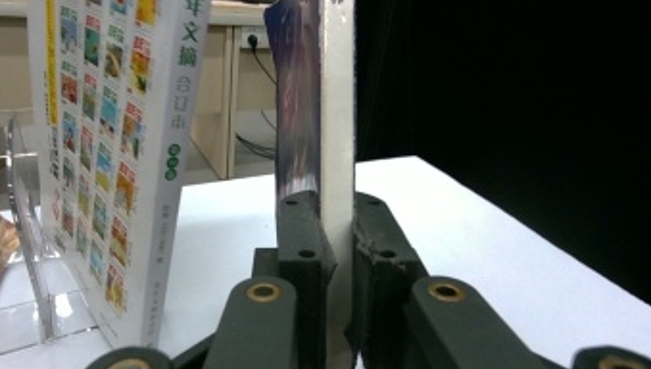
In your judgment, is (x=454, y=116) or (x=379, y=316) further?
(x=454, y=116)

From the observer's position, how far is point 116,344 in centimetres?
27.2

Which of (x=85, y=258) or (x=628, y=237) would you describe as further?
(x=628, y=237)

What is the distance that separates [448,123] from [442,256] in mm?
1043

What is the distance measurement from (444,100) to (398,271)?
4.632 feet

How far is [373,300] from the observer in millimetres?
79

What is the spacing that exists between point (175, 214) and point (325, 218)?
0.162 meters

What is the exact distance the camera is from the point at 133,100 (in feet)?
0.731

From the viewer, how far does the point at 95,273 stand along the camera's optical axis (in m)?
0.287

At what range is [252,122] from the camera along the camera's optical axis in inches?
99.77

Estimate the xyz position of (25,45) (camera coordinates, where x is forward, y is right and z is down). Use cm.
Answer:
(124.0, -93.6, -43.7)

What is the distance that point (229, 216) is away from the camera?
451 mm

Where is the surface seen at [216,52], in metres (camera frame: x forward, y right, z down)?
(1.592, -0.423, -0.507)

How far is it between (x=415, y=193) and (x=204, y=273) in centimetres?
31.5

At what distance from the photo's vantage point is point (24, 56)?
125.1 centimetres

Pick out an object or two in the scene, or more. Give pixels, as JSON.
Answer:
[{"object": "clear acrylic stand", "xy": [31, 254]}]

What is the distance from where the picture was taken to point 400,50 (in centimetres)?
146.9

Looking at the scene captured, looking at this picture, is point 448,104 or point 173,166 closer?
point 173,166
